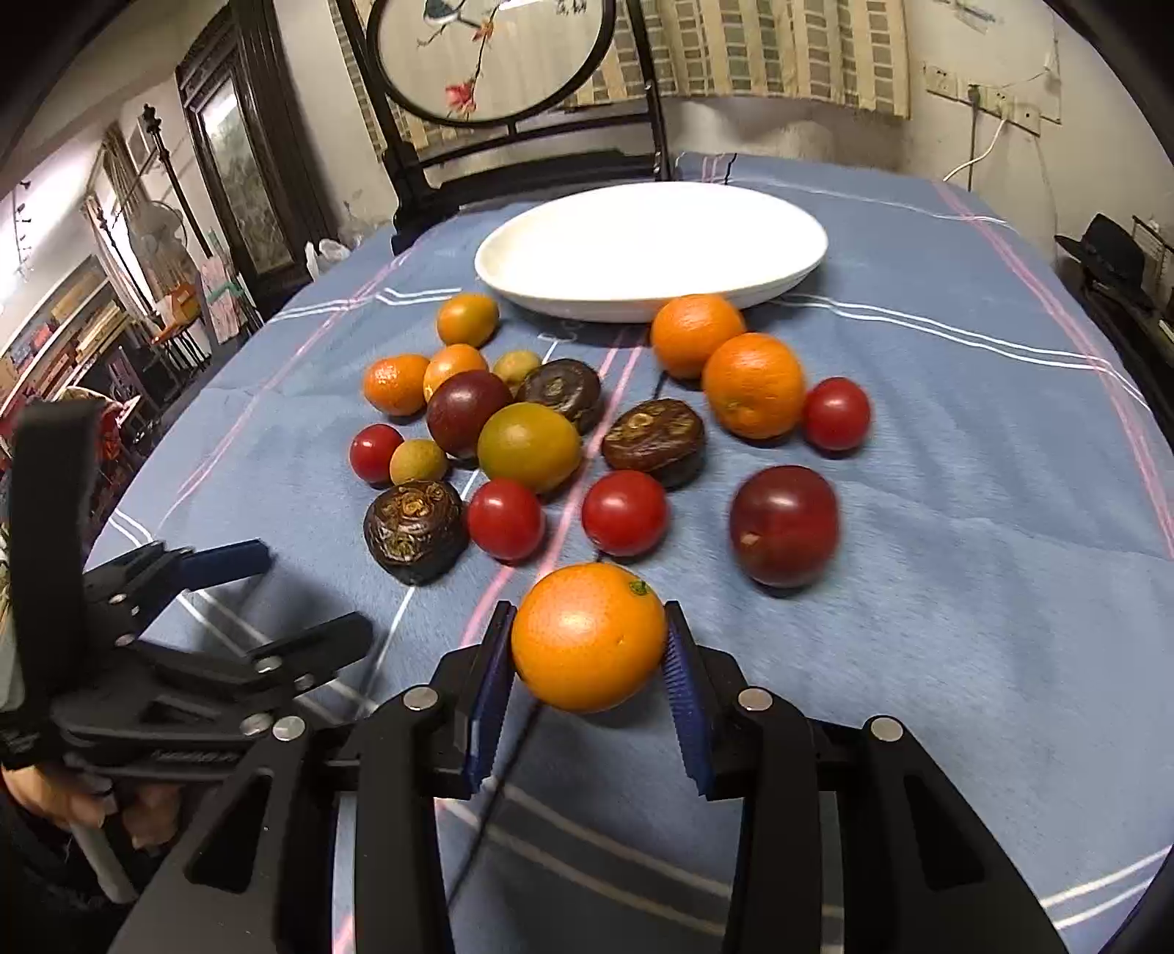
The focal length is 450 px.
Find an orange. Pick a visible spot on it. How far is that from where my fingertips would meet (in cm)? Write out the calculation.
Where the fingertips would meet: at (593, 624), depth: about 12.9 cm
Orange: at (588, 634), depth: about 9.8 cm
Forward = object depth - fingertip depth = 9.8 - 12.9 = -3.1 cm
Right of the fingertips: about -0.1 cm
Down from the fingertips: about -0.6 cm
Straight-line distance = sqrt(forward^2 + right^2 + down^2) = sqrt((-3.1)^2 + (-0.1)^2 + (-0.6)^2) = 3.2 cm
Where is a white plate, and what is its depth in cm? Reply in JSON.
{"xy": [609, 253], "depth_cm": 31.7}
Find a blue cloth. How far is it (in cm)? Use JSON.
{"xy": [947, 614], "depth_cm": 11.8}
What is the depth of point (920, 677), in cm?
10.9
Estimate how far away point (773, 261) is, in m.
0.271
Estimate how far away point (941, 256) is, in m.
0.265
